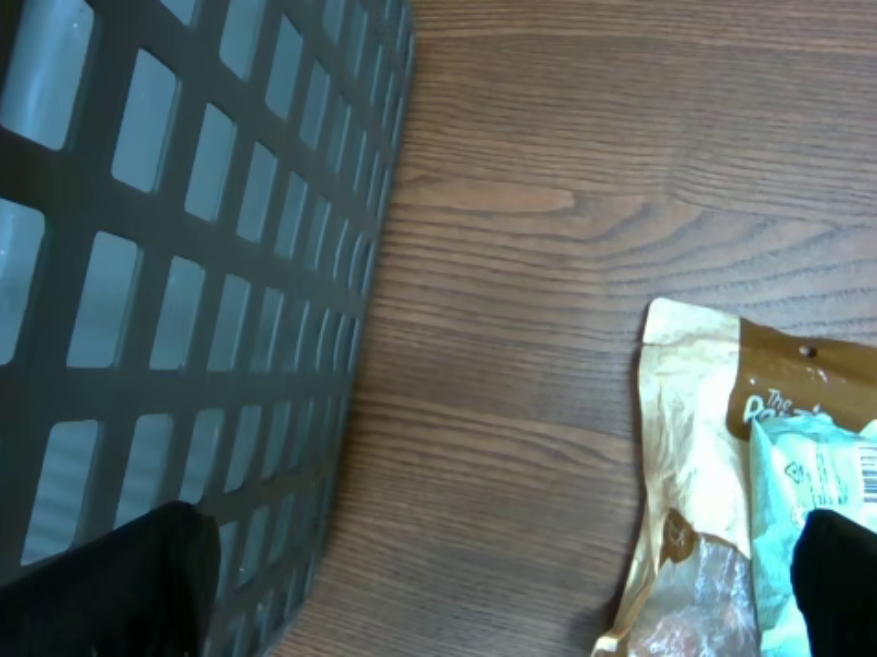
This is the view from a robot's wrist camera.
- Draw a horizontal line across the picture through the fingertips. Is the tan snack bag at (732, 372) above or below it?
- Above
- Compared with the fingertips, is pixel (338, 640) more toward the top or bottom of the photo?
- Bottom
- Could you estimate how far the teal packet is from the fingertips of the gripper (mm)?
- 206 mm
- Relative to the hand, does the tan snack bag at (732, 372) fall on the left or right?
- Right
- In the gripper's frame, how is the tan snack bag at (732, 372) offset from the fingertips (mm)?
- 109 mm to the right / 66 mm down / 165 mm forward
